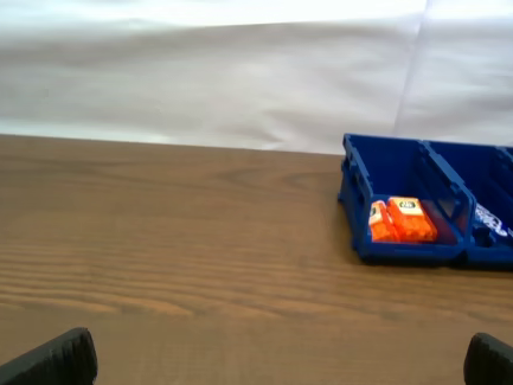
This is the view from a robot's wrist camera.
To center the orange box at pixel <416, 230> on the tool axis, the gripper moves 12.7 cm right and 11.3 cm down.
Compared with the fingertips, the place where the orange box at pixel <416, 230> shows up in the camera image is higher.
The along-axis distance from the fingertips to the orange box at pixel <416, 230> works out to 27.6 cm.
